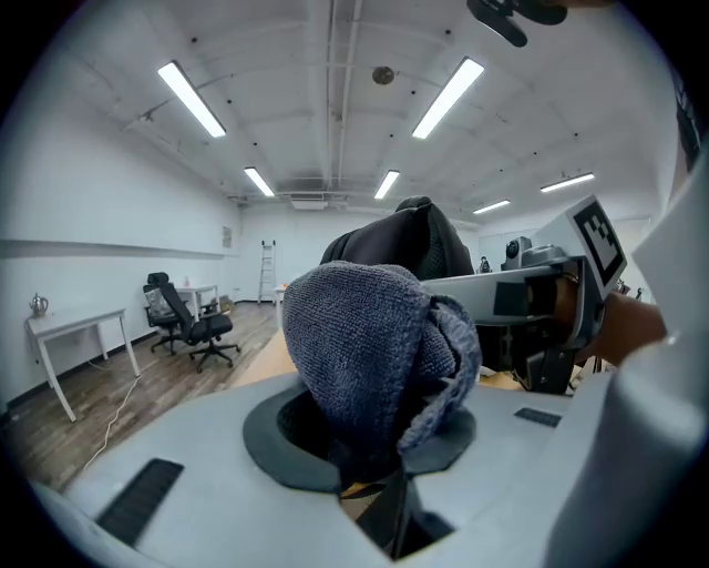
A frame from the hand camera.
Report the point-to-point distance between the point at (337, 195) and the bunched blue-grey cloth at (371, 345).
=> Just about 4855mm.
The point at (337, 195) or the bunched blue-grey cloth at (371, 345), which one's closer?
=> Should be the bunched blue-grey cloth at (371, 345).
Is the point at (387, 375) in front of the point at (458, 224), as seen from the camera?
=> Yes
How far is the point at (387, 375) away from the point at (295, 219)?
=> Best guess: 5287mm.
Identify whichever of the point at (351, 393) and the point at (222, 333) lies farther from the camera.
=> The point at (222, 333) is the farther one.
